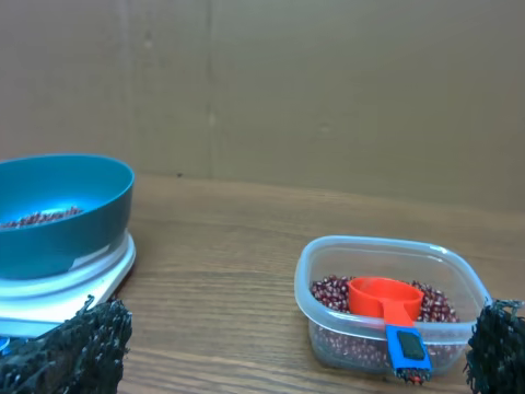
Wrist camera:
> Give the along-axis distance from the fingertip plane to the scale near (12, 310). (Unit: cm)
15.8 centimetres
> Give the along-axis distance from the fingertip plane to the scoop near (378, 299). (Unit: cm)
15.1 centimetres
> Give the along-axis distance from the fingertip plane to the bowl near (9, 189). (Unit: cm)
27.3 centimetres
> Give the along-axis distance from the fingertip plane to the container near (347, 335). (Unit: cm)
12.5 centimetres
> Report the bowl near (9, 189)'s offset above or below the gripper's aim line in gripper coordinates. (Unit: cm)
8.0 centimetres down
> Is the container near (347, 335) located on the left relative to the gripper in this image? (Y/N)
N
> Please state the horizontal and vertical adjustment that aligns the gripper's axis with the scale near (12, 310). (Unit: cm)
24.9 centimetres left, 14.1 centimetres down
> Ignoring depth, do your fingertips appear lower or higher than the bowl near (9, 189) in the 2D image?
lower
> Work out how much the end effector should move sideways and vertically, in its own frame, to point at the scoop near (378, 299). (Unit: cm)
5.8 centimetres right, 12.1 centimetres down
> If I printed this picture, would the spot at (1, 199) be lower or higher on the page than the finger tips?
higher
